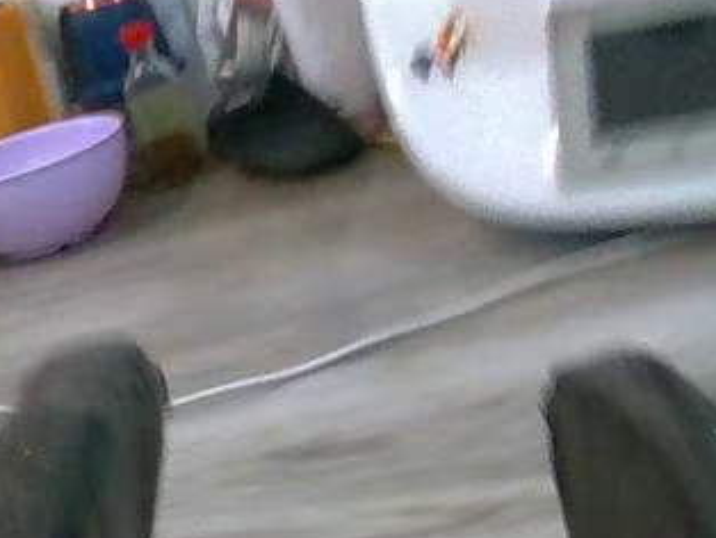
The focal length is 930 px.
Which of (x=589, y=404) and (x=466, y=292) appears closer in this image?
(x=589, y=404)

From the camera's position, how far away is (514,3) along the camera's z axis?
424 millimetres

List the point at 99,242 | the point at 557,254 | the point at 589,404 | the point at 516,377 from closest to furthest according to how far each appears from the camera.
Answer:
the point at 589,404 < the point at 516,377 < the point at 557,254 < the point at 99,242

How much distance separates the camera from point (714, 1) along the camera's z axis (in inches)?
15.53

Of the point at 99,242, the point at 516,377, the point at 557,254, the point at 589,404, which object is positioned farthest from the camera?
the point at 99,242

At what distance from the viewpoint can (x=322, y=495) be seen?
0.929 feet

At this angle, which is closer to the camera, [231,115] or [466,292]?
[466,292]

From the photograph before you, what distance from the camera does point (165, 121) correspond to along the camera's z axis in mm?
663

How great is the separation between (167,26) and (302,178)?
163 mm

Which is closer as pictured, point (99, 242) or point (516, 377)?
point (516, 377)

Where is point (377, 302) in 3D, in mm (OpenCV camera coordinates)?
(8, 15, 410)

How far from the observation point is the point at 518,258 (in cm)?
41.9

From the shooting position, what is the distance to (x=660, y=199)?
0.379m

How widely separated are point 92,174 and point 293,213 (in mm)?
129

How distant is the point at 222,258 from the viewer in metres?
0.511

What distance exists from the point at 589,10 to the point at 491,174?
80 mm

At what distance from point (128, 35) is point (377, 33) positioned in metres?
0.265

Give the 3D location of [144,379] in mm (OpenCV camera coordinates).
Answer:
(-22, 11, 94)

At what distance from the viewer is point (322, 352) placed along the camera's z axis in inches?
14.82

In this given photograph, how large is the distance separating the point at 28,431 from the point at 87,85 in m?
0.629

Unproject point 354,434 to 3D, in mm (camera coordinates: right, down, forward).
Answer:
(-2, 57, 314)

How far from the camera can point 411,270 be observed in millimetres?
434
